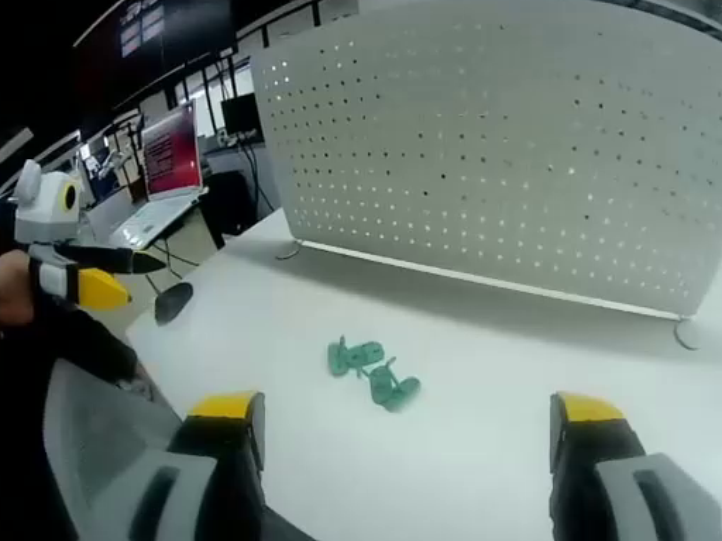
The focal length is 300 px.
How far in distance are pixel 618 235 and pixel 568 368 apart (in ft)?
0.54

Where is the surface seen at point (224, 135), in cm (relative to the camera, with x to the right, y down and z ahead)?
(-144.3, -134.1, 262.1)

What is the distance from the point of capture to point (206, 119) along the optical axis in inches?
183.28

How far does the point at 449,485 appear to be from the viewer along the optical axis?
199 millimetres

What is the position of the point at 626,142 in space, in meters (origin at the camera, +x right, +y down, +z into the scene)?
(0.260, -0.127, 0.188)

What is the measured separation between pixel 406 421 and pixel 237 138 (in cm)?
301.2

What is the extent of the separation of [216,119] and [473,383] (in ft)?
19.92

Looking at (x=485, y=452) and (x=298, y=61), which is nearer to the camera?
(x=485, y=452)

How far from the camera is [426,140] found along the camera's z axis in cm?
32.2

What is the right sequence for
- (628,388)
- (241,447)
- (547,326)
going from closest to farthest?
1. (241,447)
2. (628,388)
3. (547,326)

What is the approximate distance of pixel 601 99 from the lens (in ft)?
0.59

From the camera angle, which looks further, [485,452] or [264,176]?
[264,176]

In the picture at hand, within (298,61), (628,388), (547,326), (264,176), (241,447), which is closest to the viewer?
(241,447)

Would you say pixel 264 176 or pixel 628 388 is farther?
pixel 264 176

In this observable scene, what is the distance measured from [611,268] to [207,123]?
619.5 cm

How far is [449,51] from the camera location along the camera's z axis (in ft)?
0.79

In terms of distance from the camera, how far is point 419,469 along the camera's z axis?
8.59 inches

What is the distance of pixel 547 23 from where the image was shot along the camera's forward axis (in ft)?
0.54

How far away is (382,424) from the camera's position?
0.865 ft

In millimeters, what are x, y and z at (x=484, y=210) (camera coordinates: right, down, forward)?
(147, -72, 333)

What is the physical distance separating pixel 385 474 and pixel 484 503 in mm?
91

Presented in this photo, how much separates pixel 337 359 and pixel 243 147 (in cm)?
255.3

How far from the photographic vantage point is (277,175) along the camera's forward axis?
0.51 metres
